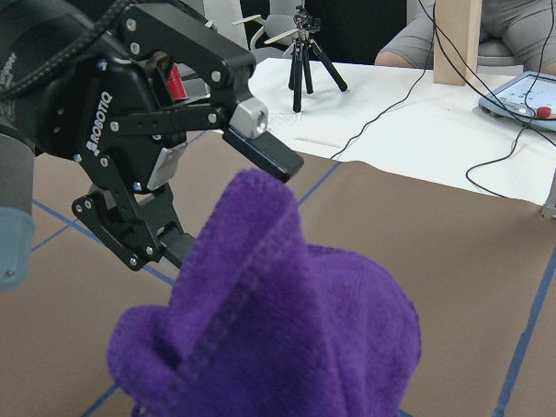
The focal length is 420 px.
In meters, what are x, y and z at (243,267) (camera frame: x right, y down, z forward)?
(-0.010, 0.017, 0.121)

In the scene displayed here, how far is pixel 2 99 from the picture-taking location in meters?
0.235

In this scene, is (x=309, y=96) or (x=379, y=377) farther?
(x=309, y=96)

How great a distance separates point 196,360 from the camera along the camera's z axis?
0.120m

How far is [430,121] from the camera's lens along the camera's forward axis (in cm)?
110.9

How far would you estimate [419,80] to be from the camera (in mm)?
1304

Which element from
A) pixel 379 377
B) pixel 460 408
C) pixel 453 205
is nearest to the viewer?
pixel 379 377

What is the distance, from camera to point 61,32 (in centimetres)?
23.0

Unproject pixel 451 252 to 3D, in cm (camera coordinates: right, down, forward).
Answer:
(25.2, 6.3, 61.7)

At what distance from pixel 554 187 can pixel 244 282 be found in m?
0.616

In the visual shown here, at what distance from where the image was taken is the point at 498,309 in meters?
0.530

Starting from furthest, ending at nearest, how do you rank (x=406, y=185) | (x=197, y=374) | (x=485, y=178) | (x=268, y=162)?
(x=485, y=178) > (x=406, y=185) > (x=268, y=162) > (x=197, y=374)

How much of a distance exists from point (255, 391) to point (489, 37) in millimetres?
1673

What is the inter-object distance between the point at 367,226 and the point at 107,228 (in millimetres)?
483

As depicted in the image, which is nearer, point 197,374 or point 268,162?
point 197,374

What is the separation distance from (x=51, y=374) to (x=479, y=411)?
54.3cm

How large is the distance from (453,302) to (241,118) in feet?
1.461

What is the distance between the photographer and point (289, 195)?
12.8cm

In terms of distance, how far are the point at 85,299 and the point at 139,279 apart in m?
0.091

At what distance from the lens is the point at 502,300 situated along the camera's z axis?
0.539m

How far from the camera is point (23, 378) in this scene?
0.591 meters

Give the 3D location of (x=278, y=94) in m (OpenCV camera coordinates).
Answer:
(0.000, -0.385, 1.427)

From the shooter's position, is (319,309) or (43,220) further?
(43,220)
